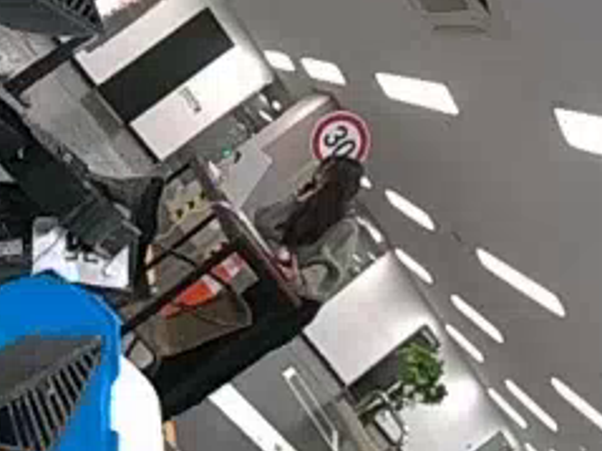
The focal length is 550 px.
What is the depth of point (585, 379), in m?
5.049
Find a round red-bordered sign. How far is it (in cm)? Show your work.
Location: (341, 132)
Edges: (313, 136), (369, 136)
Span in pixels = 369 - 313 = 56 px
Physical span ≈ 38.7 cm
Distance = focal length × physical span / span in pixels = 550 × 38.7 / 56 = 380.1 cm
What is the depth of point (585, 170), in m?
3.180
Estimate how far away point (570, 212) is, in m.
3.607
